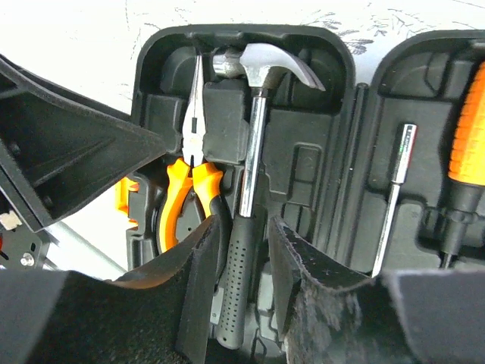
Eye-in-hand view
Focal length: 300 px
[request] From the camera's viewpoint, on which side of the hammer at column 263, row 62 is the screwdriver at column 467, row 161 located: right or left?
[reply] right
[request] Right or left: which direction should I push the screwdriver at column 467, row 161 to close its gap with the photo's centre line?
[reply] left
